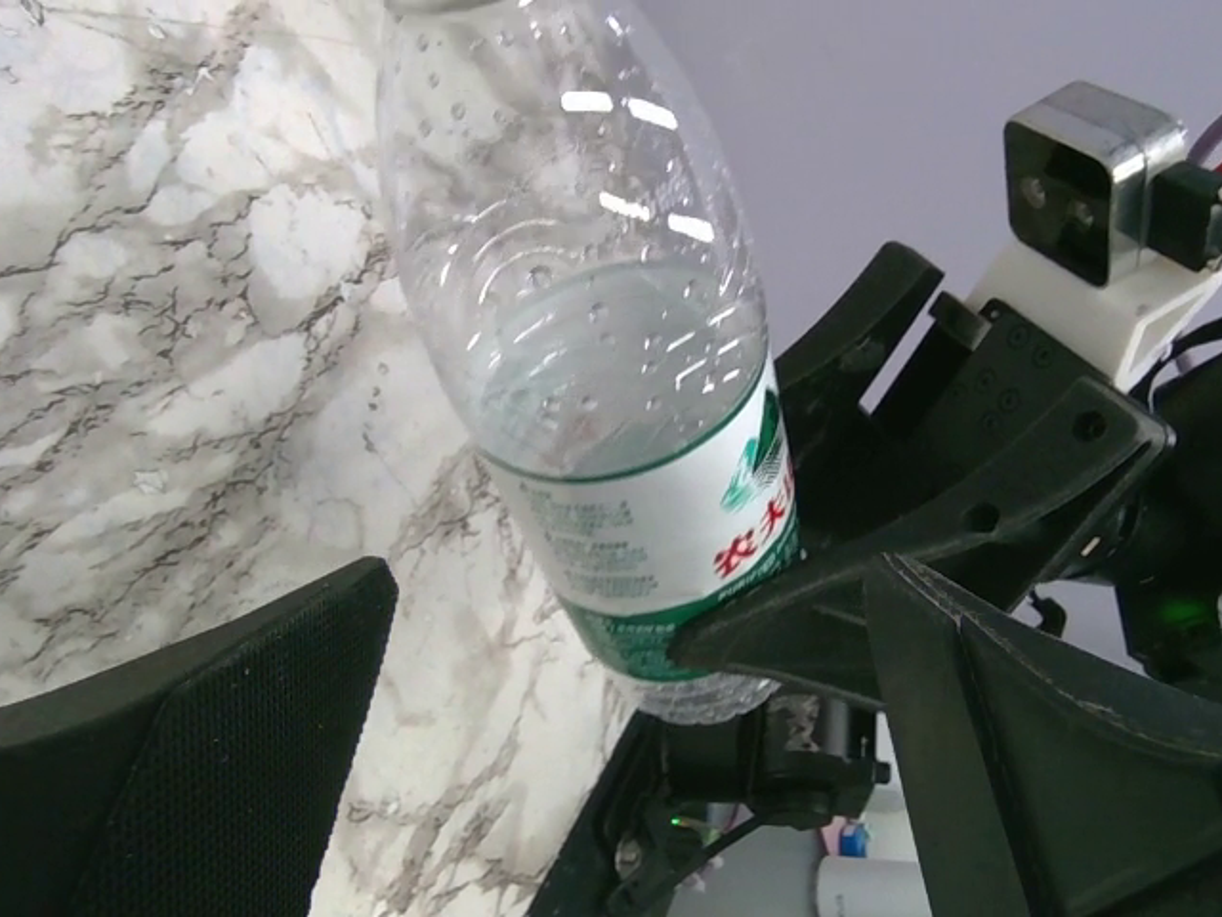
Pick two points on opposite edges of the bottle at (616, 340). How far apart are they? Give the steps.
True size ~ 6.3 cm
Opposite edges: (449, 396), (761, 292)
Size in pixels = sqrt((761 - 449)**2 + (396 - 292)**2) = 329 px
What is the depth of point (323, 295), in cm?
34.0
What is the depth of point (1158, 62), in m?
0.574
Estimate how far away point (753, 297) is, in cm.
16.3
